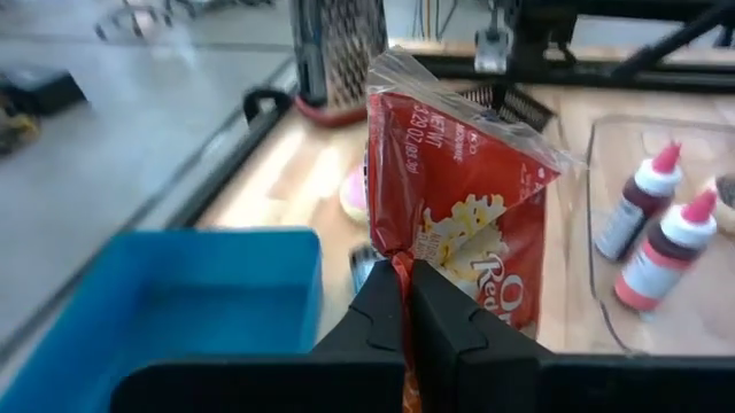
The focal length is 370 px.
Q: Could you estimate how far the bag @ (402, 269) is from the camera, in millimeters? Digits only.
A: 97
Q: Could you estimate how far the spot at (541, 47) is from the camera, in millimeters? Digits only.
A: 577
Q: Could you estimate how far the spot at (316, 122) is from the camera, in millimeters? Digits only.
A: 566
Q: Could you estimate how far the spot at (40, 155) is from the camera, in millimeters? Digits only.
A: 2196
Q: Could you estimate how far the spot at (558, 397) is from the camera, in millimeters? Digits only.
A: 36
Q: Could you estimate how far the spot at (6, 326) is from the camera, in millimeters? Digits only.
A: 1352
